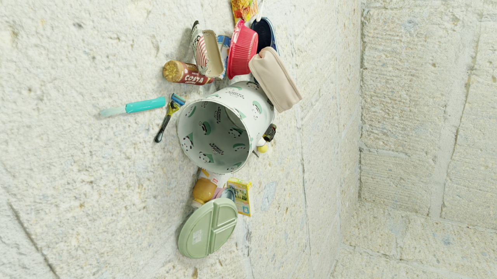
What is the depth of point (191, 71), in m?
0.960
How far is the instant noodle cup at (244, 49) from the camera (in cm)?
114.9
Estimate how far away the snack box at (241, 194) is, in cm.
131.1
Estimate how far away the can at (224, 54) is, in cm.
110.0
